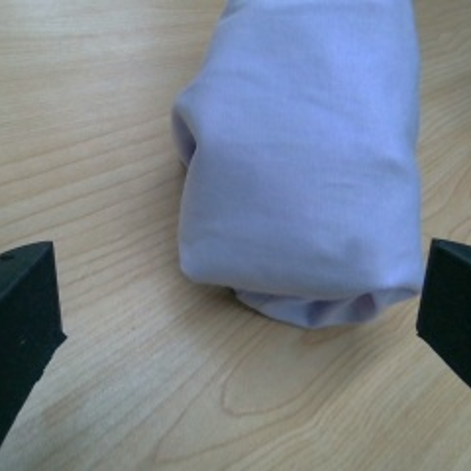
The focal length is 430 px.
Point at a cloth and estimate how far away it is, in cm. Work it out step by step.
Position in the image: (297, 112)
Edge pixels: (188, 165), (415, 161)
Apparent size = √((415 - 188)² + (165 - 161)²) = 227 px
True size ≈ 7.1 cm
Distance from the camera = focal length · true size / apparent size = 430 · 7.1 / 227 = 13.4 cm
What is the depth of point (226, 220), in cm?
13.8
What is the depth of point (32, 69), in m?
0.221
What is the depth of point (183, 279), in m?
0.167
